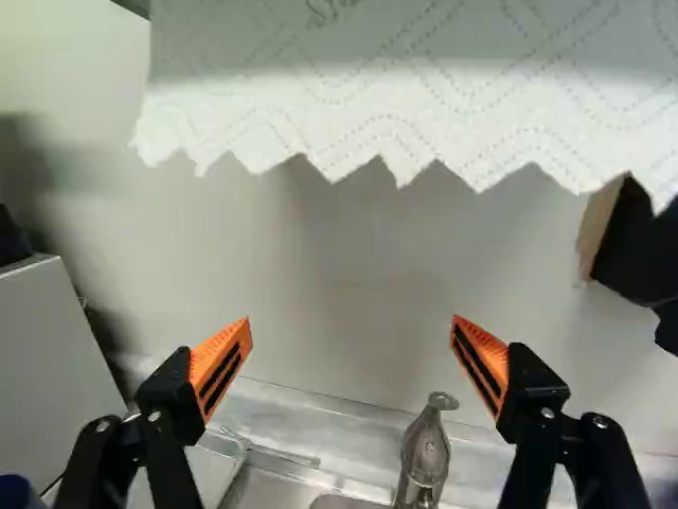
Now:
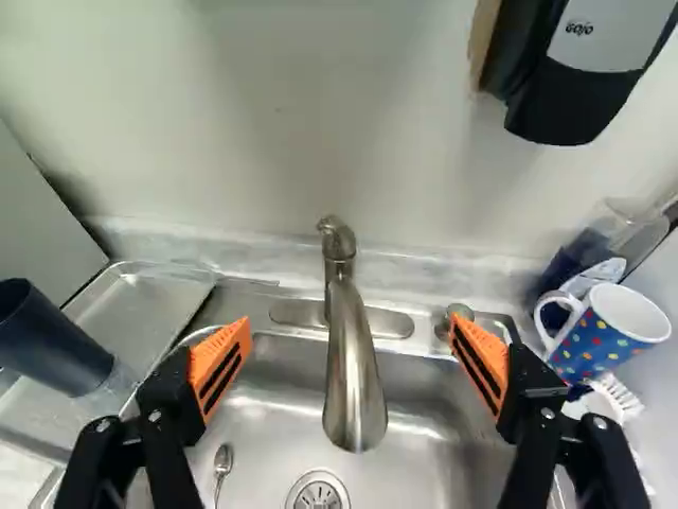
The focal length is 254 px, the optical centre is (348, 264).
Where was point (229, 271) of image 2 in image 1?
[260, 438]
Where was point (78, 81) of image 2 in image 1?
[158, 238]
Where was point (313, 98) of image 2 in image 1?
[395, 274]
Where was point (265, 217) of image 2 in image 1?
[316, 378]
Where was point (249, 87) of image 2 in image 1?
[329, 260]
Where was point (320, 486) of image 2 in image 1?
out of view
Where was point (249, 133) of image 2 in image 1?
[319, 298]
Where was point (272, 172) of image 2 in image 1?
[336, 335]
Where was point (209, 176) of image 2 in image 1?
[263, 332]
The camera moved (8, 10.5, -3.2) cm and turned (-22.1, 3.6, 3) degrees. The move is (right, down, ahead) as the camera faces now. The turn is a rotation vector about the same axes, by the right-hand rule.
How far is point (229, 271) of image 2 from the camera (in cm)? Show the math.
In image 1: (260, 438)
Lens distortion: small
With the camera's turn undone = (260, 438) rotated by (22.1, -3.6, -3) degrees = (263, 325)
Parallax in y = 325 - 271 = 54 px
Pixels from centre = 325 - 264 = 61 px
Depth = (focal length × move down - pixels from centre × move ahead) / parallax = (254 × 10.5 - 61 × (-3.2)) / 54 = (2667 - (-195.2)) / 54 = 2862.2 / 54 = 53.0 cm
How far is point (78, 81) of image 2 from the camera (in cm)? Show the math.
In image 1: (158, 238)
Lens distortion: too large to triangulate
Depth by eye ≈ 34.0 cm
